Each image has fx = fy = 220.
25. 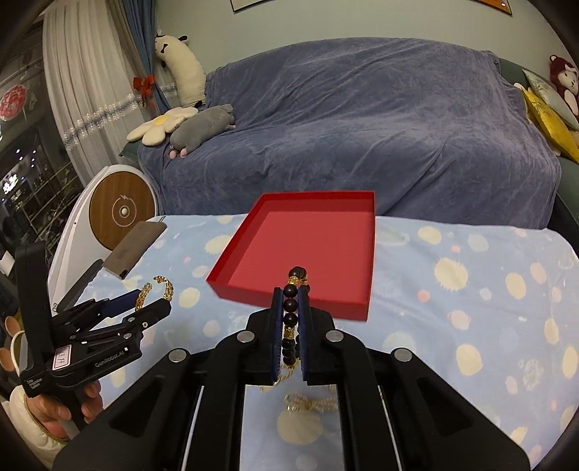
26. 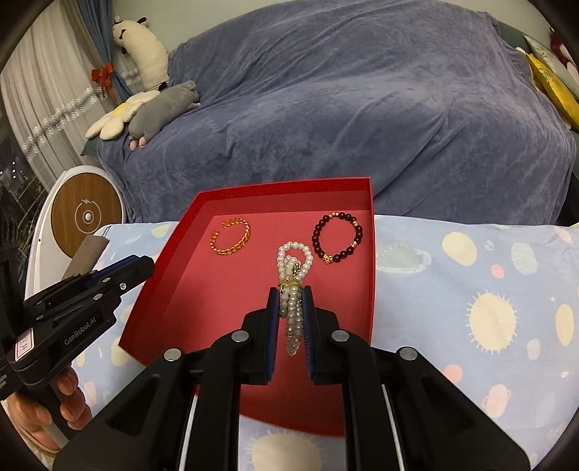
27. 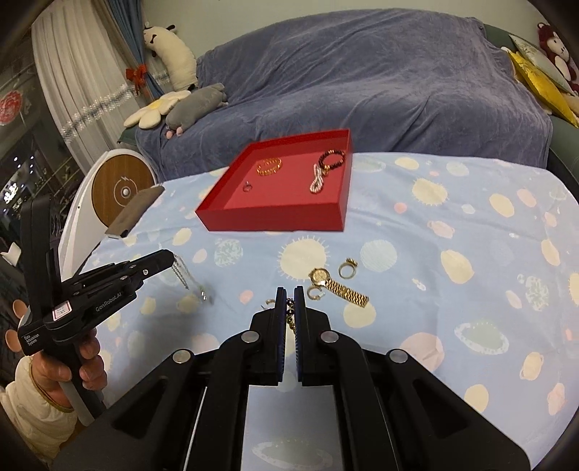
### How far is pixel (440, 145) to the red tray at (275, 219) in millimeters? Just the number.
735

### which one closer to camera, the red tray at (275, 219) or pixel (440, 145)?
red tray at (275, 219)

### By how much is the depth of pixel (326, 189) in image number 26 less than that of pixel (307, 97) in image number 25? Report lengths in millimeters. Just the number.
767

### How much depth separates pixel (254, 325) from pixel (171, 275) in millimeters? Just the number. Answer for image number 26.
169

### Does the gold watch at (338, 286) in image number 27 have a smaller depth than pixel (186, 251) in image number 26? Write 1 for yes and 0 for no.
1

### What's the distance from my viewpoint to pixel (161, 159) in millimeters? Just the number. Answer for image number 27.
1131

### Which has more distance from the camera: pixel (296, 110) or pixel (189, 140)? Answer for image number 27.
pixel (189, 140)

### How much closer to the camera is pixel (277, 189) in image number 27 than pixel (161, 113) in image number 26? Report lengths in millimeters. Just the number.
434

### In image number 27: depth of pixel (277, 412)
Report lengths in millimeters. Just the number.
162

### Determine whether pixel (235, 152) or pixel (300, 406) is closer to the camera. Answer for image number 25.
pixel (300, 406)

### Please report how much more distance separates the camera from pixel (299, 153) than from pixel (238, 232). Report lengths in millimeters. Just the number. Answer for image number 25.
421

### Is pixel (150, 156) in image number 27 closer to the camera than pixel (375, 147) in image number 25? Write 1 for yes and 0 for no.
0

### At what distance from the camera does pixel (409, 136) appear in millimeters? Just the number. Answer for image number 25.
689

